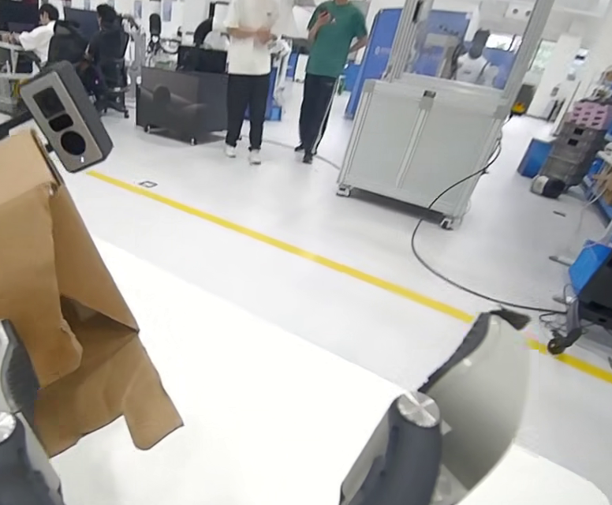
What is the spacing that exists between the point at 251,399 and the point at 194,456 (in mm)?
105

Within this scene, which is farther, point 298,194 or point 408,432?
point 298,194

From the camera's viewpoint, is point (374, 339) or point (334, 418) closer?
point (334, 418)

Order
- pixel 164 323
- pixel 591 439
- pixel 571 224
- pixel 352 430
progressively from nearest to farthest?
pixel 352 430 → pixel 164 323 → pixel 591 439 → pixel 571 224

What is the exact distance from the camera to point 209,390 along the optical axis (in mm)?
453

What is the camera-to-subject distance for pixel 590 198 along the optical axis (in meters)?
5.103

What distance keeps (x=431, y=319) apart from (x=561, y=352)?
59.1 centimetres

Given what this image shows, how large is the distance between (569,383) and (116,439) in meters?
1.989

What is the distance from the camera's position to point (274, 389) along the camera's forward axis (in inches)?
18.92

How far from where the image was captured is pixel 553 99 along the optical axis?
6103 mm

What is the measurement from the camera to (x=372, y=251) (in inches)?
103.27

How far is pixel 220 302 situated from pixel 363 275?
68.25 inches

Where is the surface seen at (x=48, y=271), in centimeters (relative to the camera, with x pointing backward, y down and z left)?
(-11.8, 0.6, 9.0)

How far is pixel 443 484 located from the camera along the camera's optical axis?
3.27 inches

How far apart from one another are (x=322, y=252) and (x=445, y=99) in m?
1.489

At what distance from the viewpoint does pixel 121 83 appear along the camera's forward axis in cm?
435.7

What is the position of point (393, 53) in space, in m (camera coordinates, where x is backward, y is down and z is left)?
(-3.213, -1.478, -0.622)

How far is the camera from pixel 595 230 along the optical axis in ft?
13.894

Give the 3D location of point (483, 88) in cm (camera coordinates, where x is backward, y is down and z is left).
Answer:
(-300.4, -110.2, -118.2)

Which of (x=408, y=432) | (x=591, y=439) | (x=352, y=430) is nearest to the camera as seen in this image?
(x=408, y=432)

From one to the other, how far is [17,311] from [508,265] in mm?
3126

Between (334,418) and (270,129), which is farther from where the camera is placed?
(270,129)

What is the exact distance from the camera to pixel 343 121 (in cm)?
600.3
